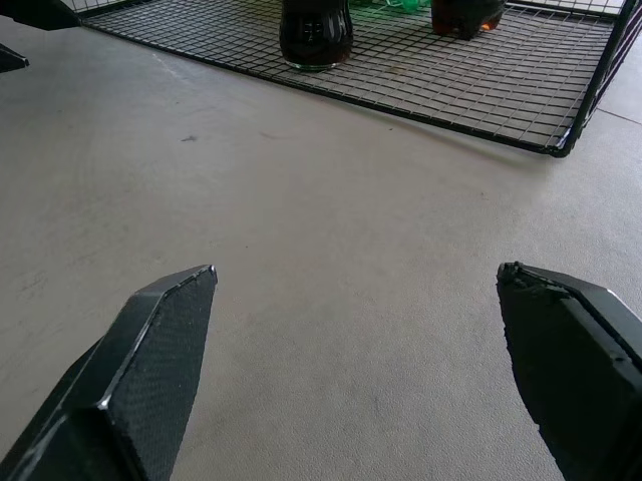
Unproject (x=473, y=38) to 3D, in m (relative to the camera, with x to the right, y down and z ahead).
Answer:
(0.134, -0.172, 0.337)

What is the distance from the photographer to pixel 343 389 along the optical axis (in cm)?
12.4

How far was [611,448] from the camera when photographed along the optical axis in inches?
2.43

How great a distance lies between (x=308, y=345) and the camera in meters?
0.136

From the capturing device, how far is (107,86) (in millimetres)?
309

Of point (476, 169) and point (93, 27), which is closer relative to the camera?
point (476, 169)

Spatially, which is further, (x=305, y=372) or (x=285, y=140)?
(x=285, y=140)

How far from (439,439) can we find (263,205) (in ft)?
0.407

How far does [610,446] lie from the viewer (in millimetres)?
62

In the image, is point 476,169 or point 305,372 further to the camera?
point 476,169

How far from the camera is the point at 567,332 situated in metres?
0.071

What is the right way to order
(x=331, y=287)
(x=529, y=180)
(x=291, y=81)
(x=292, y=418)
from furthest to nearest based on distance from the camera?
(x=291, y=81) > (x=529, y=180) > (x=331, y=287) > (x=292, y=418)

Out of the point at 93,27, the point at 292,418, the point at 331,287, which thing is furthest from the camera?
the point at 93,27

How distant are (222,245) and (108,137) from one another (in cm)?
13.6

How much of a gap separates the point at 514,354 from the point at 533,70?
0.269 m

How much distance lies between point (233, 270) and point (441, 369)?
0.087 meters

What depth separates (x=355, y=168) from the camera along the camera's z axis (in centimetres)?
21.1

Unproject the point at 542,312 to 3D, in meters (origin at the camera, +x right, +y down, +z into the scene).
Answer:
(0.045, 0.014, 0.079)

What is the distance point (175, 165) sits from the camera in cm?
22.2

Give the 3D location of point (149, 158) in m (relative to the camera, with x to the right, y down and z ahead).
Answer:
(-0.096, -0.047, 0.229)

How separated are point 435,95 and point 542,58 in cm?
10.7

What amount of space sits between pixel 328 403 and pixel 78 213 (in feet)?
0.507

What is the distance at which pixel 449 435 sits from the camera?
11.2 cm
